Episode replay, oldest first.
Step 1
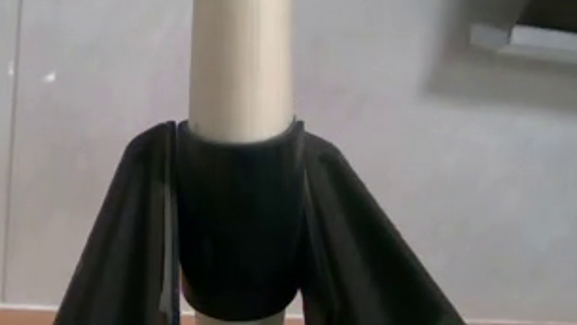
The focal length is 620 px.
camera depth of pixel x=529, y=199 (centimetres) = 74.1
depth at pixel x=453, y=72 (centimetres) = 64.2
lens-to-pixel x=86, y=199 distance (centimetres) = 58.5
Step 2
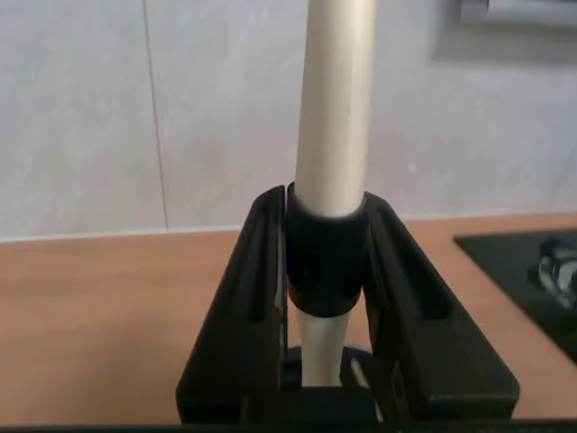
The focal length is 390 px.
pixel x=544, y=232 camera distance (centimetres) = 71.9
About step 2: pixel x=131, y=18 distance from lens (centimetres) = 47.5
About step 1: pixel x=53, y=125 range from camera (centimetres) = 54.5
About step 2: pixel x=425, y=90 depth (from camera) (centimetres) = 58.9
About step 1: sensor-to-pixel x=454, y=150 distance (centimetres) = 68.3
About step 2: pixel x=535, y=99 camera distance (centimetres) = 63.4
